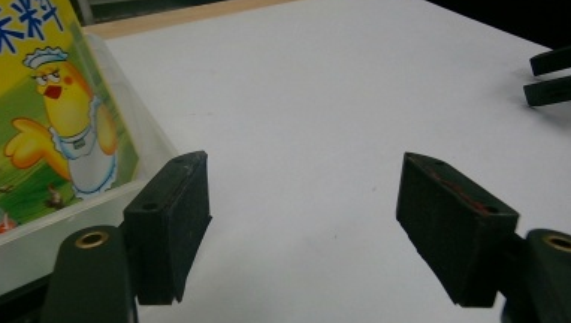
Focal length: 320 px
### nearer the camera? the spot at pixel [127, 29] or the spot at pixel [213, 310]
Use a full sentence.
Between the spot at pixel [127, 29] and the spot at pixel [213, 310], the lens is nearest to the spot at pixel [213, 310].

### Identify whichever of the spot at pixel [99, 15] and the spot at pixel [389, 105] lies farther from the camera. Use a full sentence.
Given the spot at pixel [99, 15] and the spot at pixel [389, 105], the farther one from the lens is the spot at pixel [99, 15].

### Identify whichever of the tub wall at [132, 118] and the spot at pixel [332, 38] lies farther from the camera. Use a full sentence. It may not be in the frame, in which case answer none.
Of the tub wall at [132, 118] and the spot at pixel [332, 38], the one farther from the camera is the spot at pixel [332, 38].

